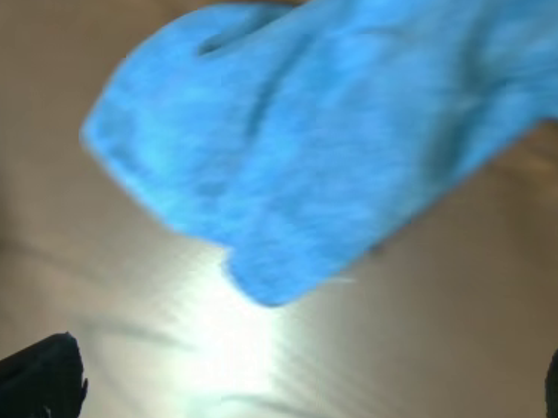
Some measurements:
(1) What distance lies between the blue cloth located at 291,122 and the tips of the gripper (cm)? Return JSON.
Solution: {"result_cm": 19.2}
